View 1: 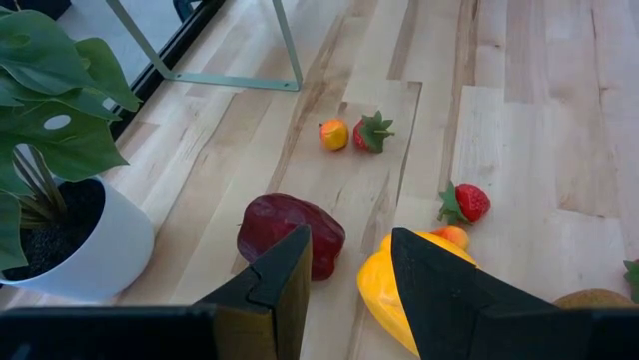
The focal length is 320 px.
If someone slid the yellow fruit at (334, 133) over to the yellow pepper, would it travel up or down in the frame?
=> down
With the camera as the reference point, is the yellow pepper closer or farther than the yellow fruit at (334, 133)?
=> closer
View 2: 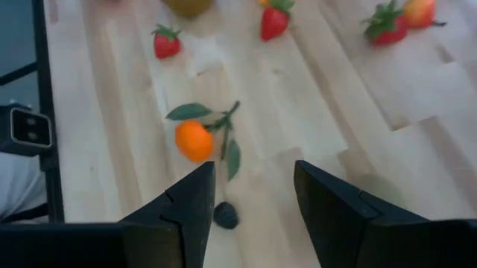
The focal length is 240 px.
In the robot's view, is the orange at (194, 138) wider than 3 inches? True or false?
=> false
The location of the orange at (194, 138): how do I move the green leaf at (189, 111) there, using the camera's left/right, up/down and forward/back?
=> right by 0.4 inches, then down by 1.1 inches, then back by 1.0 inches
